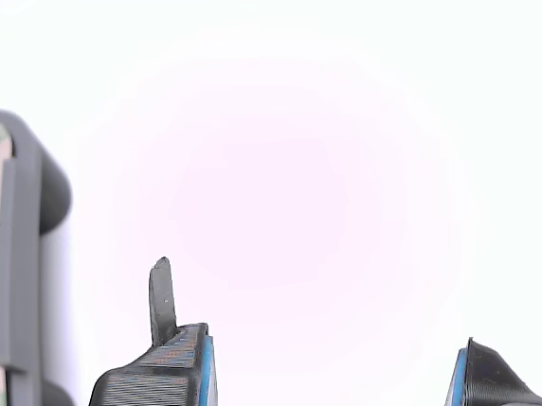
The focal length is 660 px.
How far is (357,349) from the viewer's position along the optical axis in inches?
11.07

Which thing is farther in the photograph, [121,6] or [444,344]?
[121,6]

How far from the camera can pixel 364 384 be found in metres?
0.27

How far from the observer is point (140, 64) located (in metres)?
0.35

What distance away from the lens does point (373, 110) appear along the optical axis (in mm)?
329

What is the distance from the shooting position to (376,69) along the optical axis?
1.112ft

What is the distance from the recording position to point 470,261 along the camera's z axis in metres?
0.29

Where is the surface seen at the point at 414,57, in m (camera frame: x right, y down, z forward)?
(0.078, -0.080, 0.341)

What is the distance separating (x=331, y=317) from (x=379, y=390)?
0.04m

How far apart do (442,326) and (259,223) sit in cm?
9.8

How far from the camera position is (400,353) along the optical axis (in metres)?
0.28

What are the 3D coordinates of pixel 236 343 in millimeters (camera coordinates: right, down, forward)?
(-15, 62, 287)

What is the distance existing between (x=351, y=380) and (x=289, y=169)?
0.350 feet

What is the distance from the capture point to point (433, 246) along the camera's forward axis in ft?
0.97

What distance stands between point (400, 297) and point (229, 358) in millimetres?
81

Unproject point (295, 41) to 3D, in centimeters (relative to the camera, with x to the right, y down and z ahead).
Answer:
(1.3, -8.9, 35.0)

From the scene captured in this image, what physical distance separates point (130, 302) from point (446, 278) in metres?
0.15

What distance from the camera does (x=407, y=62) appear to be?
0.34 metres

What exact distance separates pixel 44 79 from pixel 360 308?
0.725ft
